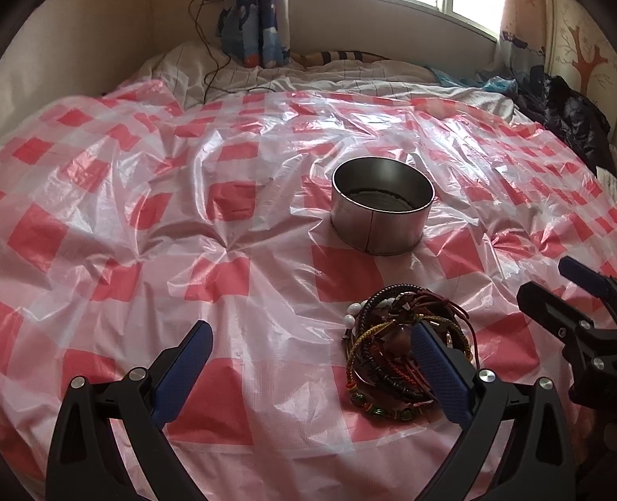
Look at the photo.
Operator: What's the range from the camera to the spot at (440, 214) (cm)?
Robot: Around 25.0 cm.
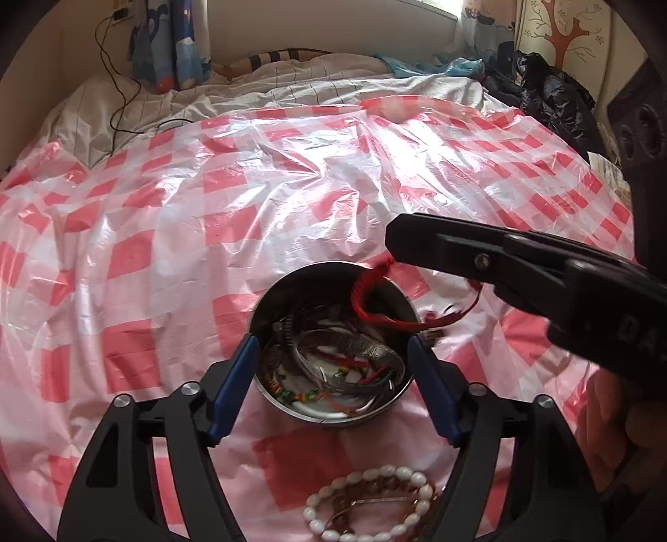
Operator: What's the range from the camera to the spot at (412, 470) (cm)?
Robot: Around 11.6 cm.
